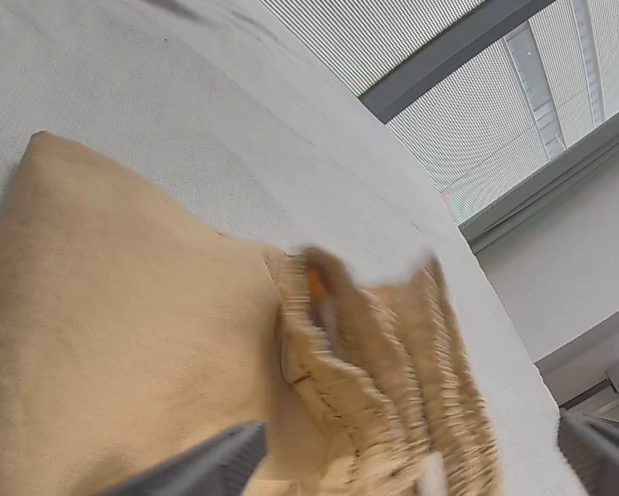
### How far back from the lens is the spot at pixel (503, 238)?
6.0 feet

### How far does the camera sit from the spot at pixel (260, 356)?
0.6 feet

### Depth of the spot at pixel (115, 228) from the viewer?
0.5 feet

